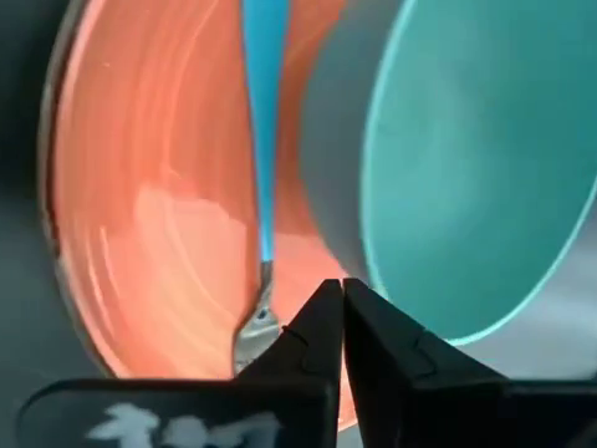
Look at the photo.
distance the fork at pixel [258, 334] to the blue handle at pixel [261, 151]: 0.078 metres
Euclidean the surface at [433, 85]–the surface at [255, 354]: 0.145 metres
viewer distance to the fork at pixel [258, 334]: 0.174 metres
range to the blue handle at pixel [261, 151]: 0.155 metres
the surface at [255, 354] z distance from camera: 0.173 metres
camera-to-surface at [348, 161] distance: 0.114 metres
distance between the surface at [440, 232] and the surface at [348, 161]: 0.095 metres
